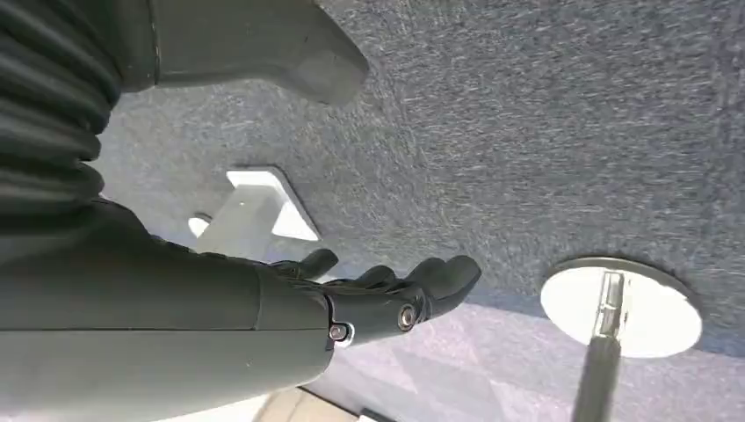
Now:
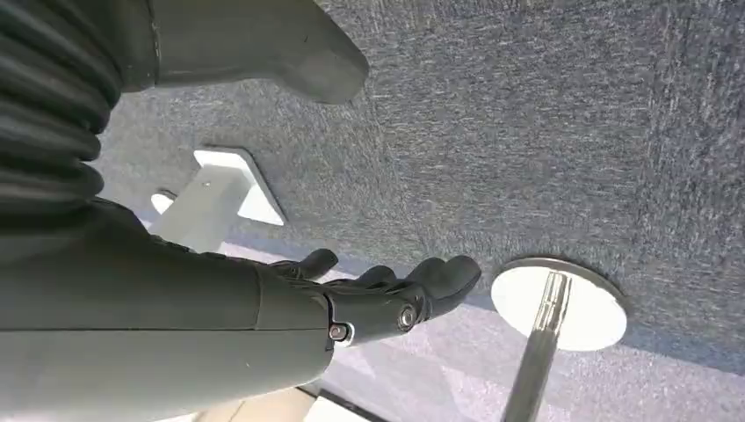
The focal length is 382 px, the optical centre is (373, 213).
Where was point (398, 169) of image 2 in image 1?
[433, 173]
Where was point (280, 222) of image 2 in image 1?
[315, 238]
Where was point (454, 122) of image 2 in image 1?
[491, 119]
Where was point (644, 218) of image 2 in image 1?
[714, 206]
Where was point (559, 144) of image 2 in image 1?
[608, 132]
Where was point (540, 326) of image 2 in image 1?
[600, 332]
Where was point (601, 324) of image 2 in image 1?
[671, 327]
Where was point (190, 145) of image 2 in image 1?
[223, 167]
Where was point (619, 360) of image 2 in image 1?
[693, 366]
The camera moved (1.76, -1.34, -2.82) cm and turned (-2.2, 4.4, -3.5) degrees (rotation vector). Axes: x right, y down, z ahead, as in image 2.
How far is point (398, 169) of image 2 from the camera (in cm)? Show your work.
Same point in image 1: (433, 173)
Lens distortion: small
Corrected for the turn = (433, 173) rotated by (2.2, -4.4, 3.5) degrees = (406, 161)
Shift in x = 406 - 398 = 8 px, too small to triangulate
Depth: about 91.1 cm
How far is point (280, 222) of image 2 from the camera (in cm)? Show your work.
Same point in image 1: (315, 238)
Lens distortion: small
Corrected for the turn = (315, 238) rotated by (2.2, -4.4, 3.5) degrees = (284, 219)
Shift in x = 284 - 280 = 4 px, too small to triangulate
Depth: about 133.4 cm
